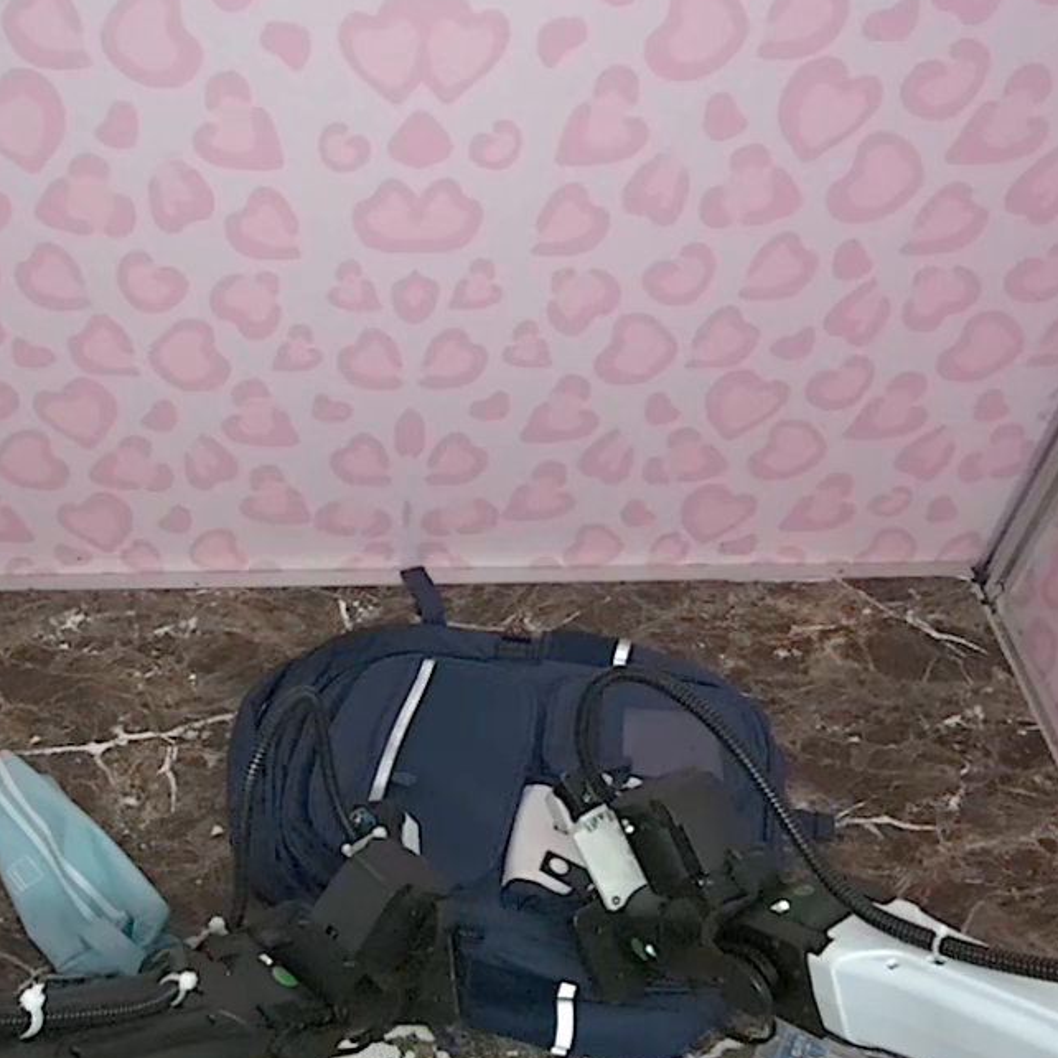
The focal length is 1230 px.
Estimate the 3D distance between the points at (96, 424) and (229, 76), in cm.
33.9
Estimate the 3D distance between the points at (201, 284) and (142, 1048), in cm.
68.4
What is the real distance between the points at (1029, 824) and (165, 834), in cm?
73.4
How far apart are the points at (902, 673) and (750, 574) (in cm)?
17.5
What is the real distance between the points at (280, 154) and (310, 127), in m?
0.032
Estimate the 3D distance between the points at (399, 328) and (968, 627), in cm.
62.5
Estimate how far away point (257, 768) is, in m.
1.014
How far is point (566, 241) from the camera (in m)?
0.996
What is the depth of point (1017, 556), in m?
1.221
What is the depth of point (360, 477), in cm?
117.6
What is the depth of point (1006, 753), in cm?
109.6
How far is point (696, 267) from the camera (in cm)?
101.6
